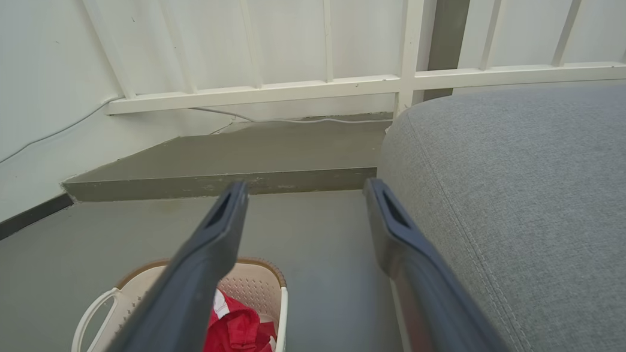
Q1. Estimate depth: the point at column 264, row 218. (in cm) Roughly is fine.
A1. 76 centimetres

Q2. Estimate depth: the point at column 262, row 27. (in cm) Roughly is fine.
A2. 94 centimetres

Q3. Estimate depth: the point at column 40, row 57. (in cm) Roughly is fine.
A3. 68 centimetres

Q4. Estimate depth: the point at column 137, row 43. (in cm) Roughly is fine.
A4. 82 centimetres

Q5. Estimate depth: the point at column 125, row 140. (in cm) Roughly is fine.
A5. 91 centimetres

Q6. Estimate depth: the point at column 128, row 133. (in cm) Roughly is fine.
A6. 91 centimetres

